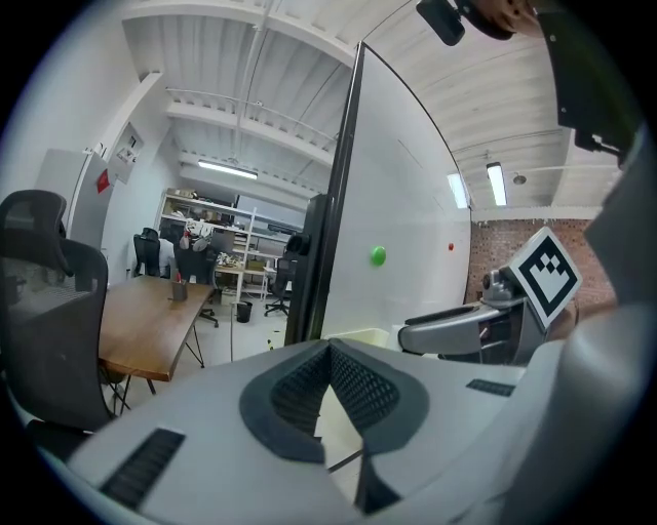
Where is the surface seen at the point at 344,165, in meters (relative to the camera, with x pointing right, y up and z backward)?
(0.023, 0.143, -0.209)

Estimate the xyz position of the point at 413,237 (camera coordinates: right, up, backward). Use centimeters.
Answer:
(20.1, 5.7, -34.0)

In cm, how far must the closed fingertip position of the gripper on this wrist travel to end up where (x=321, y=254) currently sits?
10.4

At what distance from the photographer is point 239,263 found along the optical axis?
279.1 centimetres

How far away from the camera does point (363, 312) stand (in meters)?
0.256

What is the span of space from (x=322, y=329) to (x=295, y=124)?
302.1 centimetres

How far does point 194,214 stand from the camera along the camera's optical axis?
3.246 m

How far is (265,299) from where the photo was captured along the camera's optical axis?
364.2 centimetres

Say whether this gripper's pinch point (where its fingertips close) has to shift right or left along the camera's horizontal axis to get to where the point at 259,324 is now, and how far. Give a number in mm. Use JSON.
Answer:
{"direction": "left", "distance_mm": 1221}

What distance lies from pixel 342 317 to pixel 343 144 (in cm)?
27.4

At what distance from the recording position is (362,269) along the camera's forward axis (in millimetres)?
245

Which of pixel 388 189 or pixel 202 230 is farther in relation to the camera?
pixel 202 230

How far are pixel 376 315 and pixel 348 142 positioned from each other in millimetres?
308

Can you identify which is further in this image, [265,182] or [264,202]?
[264,202]

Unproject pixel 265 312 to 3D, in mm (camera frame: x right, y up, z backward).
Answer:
(-1310, -1059, -2970)

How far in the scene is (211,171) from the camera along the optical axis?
10.769ft

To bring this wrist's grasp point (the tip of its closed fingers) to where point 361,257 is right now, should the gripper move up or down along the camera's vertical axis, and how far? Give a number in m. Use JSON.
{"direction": "up", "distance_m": 0.058}

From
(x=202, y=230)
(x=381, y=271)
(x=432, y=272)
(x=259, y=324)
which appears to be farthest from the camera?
(x=259, y=324)

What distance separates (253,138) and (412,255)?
11.726 feet

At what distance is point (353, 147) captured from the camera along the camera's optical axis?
0.219 m

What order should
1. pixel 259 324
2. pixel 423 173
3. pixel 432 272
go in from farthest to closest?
pixel 259 324 > pixel 432 272 > pixel 423 173

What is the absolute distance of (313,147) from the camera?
2.479 meters

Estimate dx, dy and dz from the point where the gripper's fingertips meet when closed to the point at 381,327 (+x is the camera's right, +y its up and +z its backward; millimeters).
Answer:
(99, -83, -183)

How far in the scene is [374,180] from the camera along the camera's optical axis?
25.0 centimetres

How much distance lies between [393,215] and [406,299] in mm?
200

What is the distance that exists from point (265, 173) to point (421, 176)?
4502 mm
